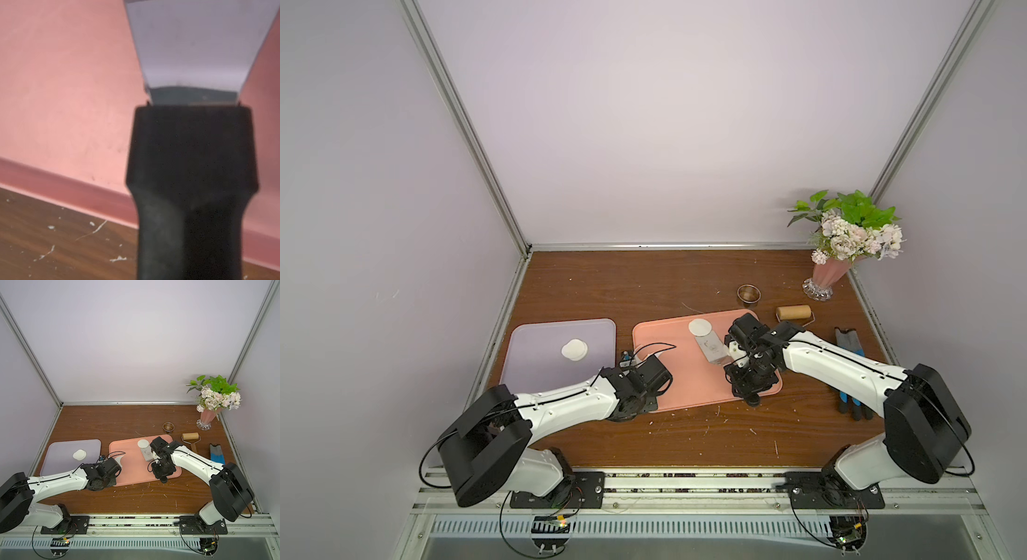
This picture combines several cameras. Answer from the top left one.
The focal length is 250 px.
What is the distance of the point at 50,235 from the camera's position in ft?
0.563

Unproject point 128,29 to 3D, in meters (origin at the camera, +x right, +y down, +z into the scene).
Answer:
(-0.004, -0.045, 0.115)

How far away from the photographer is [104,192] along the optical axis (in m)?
0.144

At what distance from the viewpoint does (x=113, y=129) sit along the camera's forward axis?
0.430 feet

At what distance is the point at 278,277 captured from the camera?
128mm

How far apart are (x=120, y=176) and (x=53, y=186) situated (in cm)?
4.1

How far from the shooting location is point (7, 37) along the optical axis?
0.439 feet

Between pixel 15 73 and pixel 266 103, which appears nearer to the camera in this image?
pixel 266 103

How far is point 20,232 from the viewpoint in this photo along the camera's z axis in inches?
7.00

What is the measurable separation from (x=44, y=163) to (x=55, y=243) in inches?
2.29

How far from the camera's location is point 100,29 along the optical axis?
0.119 meters

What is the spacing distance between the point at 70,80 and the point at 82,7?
0.031 meters

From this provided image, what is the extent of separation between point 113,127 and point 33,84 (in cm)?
4.5

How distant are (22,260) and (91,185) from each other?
92 millimetres

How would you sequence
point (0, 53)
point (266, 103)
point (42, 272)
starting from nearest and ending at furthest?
point (266, 103), point (0, 53), point (42, 272)

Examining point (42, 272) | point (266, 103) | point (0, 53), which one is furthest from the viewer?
point (42, 272)

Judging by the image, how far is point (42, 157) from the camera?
0.150 meters

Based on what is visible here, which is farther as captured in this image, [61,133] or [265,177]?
[61,133]

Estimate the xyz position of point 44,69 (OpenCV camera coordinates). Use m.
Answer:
(-0.046, -0.032, 0.133)

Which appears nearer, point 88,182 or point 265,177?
point 265,177

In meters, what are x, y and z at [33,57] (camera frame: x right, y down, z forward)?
(-0.051, -0.037, 0.133)

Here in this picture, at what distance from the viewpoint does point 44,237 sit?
0.569ft

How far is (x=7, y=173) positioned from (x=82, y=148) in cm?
5.2
